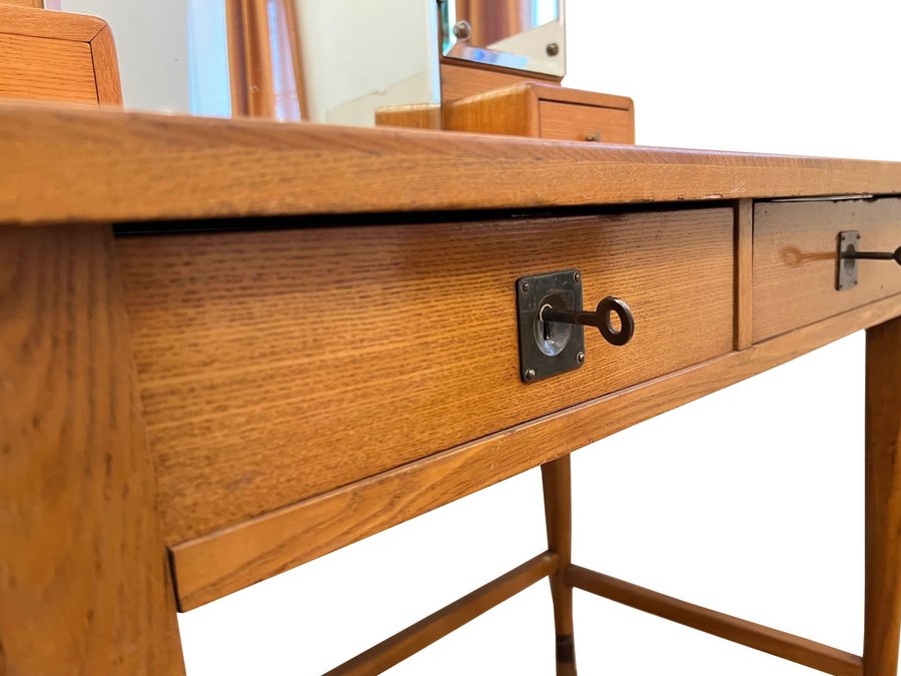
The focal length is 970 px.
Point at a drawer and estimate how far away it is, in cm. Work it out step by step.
Location: (387, 343)
Edge pixels: (142, 393), (733, 267)
Apparent span = √((733 - 142)² + (393 - 267)²) = 604 px
True span ≈ 31.4 cm
Distance = focal length · true span / apparent span = 970 · 31.4 / 604 = 50.4 cm
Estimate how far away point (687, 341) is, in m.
0.722
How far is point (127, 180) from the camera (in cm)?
39.4
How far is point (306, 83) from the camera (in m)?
0.912
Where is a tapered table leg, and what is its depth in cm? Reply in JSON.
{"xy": [559, 578], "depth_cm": 149.7}
